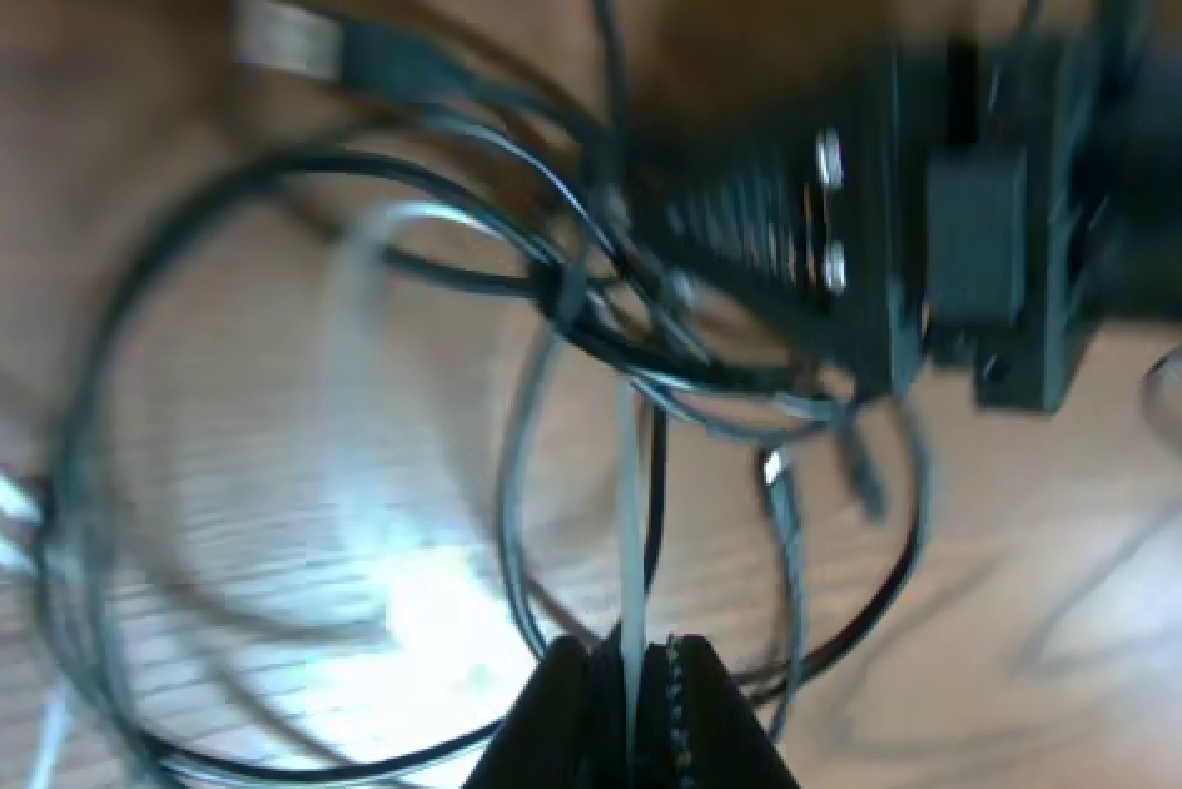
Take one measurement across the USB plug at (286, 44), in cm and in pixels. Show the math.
Physical span: about 1.6 cm
Edges: (280, 71), (295, 5)
Span in pixels = sqrt((295 - 280)^2 + (71 - 5)^2) = 68 px
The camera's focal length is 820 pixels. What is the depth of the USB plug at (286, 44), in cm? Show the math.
Distance = focal length * physical span / span in pixels = 820 * 1.6 / 68 = 19.3 cm
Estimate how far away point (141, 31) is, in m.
0.182
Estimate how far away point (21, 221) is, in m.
0.177
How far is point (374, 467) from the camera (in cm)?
21.4
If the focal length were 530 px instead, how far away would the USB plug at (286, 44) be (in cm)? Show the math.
Distance = focal length * physical span / span in pixels = 530 * 1.6 / 68 = 12.5 cm
